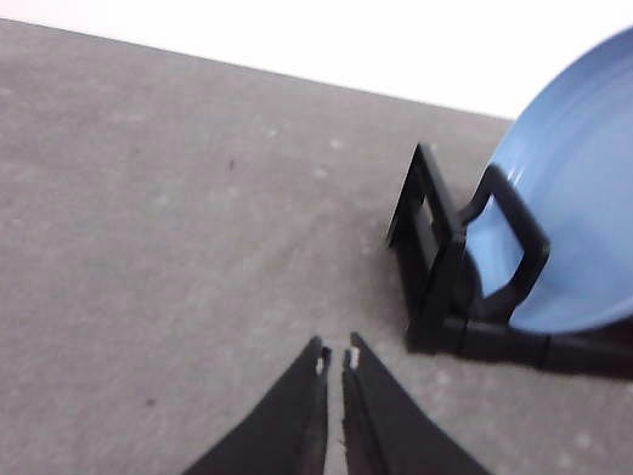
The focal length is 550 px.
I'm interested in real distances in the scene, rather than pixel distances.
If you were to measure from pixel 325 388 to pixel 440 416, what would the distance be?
197 millimetres

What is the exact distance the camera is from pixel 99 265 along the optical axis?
32.6cm

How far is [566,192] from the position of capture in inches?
14.23

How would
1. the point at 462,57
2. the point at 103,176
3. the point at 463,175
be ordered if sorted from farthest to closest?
the point at 462,57, the point at 463,175, the point at 103,176

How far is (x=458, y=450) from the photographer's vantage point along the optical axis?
0.08m

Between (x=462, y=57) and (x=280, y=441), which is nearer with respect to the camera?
(x=280, y=441)

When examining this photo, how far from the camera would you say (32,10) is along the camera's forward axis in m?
0.67

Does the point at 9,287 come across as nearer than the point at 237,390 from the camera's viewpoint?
No

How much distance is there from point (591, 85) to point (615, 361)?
0.18m

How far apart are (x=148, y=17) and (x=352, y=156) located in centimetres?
33.3

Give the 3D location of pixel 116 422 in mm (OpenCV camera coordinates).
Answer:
(-86, 79, 244)

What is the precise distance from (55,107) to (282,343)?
1.088 ft

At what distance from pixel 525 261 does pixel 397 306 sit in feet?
0.28

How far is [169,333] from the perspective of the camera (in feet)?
0.96

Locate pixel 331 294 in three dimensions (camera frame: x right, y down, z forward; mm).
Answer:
(9, 36, 346)

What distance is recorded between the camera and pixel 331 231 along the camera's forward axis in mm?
409

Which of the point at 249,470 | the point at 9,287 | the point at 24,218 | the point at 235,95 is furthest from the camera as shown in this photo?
the point at 235,95

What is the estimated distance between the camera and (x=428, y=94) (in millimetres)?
714

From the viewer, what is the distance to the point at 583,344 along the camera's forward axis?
0.31m

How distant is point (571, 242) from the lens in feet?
1.11

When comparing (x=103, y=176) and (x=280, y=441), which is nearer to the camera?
(x=280, y=441)

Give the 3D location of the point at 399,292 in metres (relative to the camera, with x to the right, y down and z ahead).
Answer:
(0.054, 0.036, 0.362)

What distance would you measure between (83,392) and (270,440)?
19.9 cm
